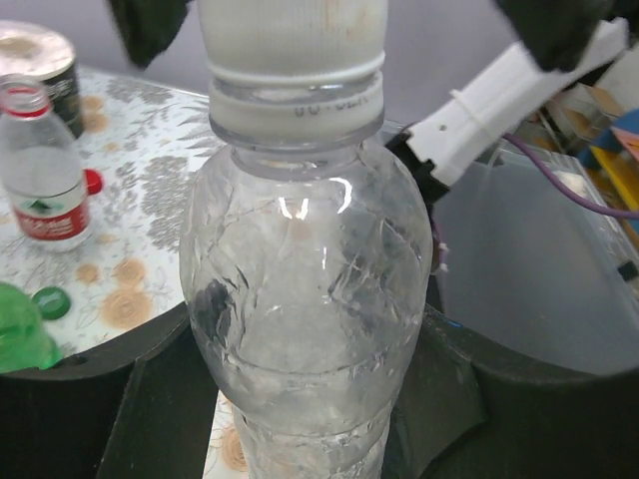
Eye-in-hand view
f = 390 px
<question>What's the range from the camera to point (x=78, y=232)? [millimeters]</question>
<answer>Estimated at 386 mm.</answer>
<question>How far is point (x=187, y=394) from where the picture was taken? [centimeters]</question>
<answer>The camera is 10.0 cm from point (x=187, y=394).</answer>
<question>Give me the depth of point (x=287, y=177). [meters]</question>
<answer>Depth: 0.068 m.</answer>
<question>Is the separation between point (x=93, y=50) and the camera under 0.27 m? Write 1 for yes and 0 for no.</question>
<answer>0</answer>
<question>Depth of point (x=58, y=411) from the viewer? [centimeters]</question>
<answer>Looks like 5.1 cm.</answer>
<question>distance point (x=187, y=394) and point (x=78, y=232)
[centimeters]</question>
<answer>Just about 35.3 cm.</answer>
